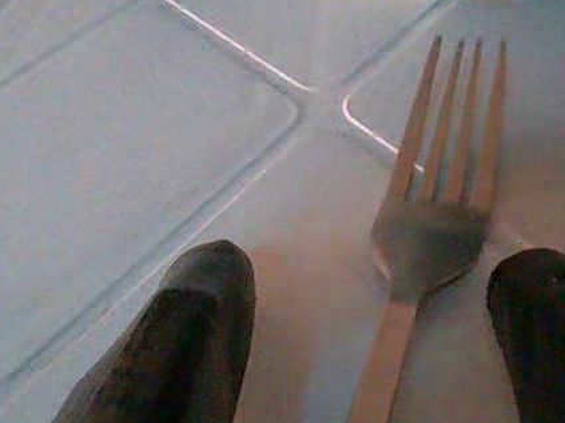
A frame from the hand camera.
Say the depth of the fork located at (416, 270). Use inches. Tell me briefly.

I'd estimate 4.3 inches.

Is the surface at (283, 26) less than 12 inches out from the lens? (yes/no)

yes

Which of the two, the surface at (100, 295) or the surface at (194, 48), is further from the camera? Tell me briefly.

The surface at (194, 48), it's more distant.

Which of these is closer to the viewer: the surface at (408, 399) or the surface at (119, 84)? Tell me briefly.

The surface at (408, 399) is in front.

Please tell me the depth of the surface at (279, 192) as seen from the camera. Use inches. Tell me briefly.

4.9 inches, roughly.

